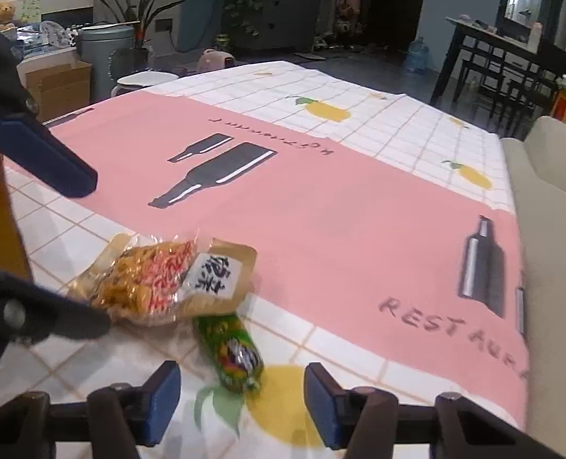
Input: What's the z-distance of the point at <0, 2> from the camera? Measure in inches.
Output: 48.9 in from the camera.
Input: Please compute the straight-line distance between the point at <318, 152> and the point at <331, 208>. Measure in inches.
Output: Looks like 5.0 in.
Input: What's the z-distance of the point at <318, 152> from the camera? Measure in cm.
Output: Its depth is about 45.5 cm.
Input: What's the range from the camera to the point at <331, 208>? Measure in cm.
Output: The point at <331, 208> sits about 35.0 cm away.
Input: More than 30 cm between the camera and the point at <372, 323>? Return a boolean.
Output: False
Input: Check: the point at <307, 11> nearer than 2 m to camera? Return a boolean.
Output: False
